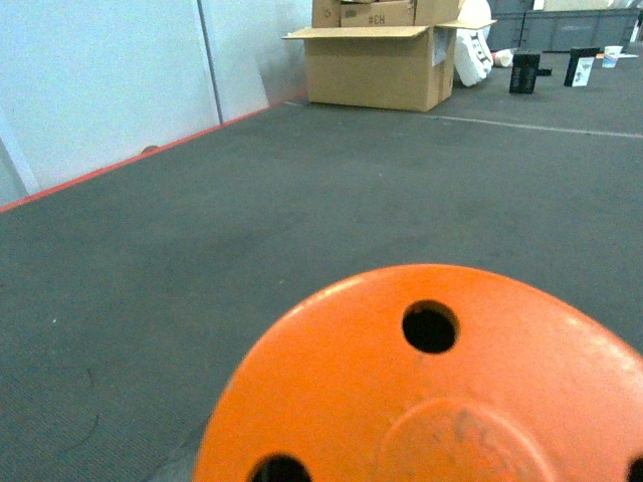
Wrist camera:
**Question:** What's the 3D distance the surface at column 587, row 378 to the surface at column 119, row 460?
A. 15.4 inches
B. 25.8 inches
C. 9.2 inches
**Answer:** A

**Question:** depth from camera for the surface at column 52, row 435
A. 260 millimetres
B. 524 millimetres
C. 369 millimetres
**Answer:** C

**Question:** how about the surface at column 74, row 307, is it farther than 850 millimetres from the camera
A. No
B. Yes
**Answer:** A

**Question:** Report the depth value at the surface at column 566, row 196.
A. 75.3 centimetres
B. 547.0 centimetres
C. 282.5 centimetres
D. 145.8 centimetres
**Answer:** A

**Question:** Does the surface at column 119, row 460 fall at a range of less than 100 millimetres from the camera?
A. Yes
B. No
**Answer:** B

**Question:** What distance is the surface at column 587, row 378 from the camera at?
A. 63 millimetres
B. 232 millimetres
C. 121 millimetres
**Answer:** A

